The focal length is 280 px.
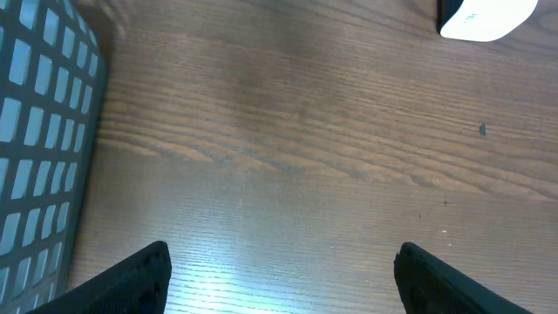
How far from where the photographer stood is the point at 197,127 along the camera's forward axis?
324 mm

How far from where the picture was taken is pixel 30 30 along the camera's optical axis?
17.9 cm

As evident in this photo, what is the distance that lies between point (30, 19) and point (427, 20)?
411 mm

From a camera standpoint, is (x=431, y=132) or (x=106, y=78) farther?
(x=431, y=132)

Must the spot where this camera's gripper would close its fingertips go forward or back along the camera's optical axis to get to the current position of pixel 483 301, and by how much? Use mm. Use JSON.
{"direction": "back", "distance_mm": 36}

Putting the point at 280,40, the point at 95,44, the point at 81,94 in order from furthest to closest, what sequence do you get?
the point at 280,40 → the point at 95,44 → the point at 81,94

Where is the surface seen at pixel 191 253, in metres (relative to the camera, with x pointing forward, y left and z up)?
(0.313, 0.099, -0.106)

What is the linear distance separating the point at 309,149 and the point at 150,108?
0.189 meters

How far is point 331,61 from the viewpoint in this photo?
34.9cm

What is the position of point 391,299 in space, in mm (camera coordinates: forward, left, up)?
(337, -133, -170)

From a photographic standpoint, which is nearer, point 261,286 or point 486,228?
point 261,286

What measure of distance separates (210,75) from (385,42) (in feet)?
0.734

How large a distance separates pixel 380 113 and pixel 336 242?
167mm

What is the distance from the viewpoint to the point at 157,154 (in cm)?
31.6

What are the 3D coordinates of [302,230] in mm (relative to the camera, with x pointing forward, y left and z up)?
(330, -26, -85)

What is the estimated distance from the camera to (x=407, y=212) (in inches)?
13.65

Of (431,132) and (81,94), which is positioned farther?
(431,132)

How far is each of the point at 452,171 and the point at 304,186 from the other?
193 millimetres

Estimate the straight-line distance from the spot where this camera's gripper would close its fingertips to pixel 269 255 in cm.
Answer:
24.2

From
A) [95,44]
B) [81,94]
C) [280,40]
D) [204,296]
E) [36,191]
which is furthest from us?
[280,40]

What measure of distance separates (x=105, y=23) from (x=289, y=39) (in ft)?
0.692

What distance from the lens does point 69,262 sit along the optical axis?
0.293m

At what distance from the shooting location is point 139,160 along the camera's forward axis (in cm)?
31.3

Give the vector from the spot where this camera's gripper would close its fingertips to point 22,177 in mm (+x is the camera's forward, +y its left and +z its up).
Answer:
(92, 172, 20)

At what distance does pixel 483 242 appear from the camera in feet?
1.168

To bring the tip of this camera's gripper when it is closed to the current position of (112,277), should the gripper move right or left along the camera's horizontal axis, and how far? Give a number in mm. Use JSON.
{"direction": "left", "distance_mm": 40}

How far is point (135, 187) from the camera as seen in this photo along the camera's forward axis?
1.021ft
